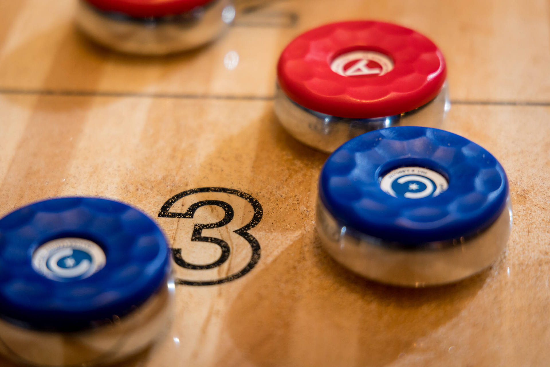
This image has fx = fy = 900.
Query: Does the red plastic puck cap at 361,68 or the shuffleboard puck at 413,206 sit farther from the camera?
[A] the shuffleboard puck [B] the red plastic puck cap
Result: B
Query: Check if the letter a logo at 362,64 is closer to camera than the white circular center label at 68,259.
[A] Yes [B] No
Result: B
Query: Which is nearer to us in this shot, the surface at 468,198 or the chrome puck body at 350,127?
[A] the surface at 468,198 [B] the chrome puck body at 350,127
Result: A
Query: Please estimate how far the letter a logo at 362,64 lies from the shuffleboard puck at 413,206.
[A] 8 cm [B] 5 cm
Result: A
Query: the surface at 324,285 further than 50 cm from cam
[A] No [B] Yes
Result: A
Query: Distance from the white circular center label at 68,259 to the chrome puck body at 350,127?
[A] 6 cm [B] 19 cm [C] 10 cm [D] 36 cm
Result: C
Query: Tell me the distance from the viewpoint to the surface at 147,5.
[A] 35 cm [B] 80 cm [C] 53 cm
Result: A
